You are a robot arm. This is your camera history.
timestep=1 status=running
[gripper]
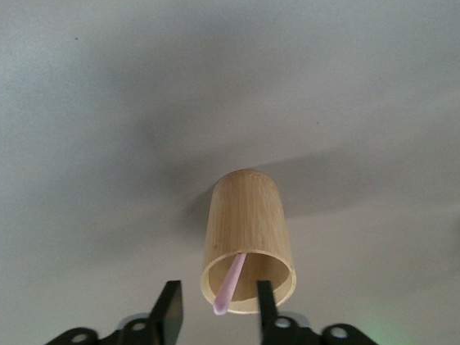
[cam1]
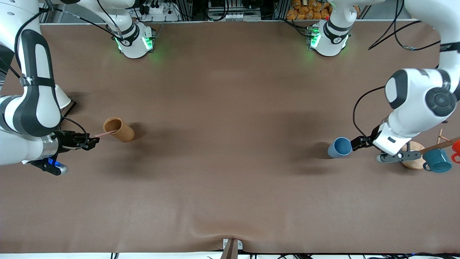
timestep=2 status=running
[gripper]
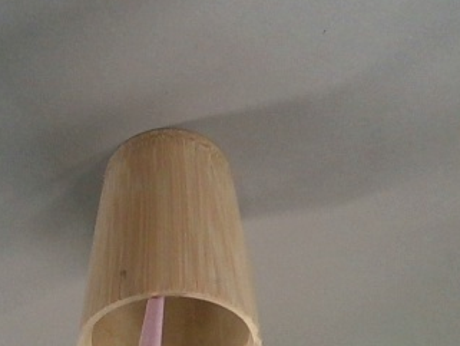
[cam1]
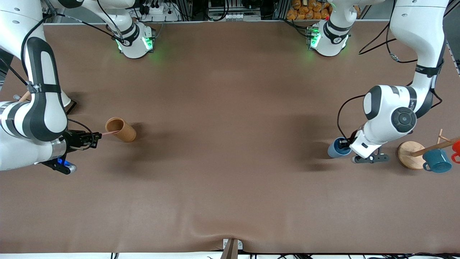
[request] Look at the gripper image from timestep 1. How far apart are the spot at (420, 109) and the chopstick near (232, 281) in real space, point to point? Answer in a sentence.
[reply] That's roughly 25.2 centimetres.
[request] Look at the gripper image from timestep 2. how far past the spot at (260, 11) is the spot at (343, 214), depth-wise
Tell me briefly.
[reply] About 8.8 centimetres further away.
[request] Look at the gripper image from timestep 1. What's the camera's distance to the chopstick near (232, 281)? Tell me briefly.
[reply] 26.7 centimetres.
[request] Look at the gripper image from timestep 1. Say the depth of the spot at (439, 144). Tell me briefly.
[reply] Roughly 33.2 centimetres.
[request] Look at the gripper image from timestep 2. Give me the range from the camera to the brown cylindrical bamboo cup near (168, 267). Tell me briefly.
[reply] Estimated at 24.3 centimetres.
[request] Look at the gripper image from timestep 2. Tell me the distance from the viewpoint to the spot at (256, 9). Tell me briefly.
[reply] Maybe 28.8 centimetres.
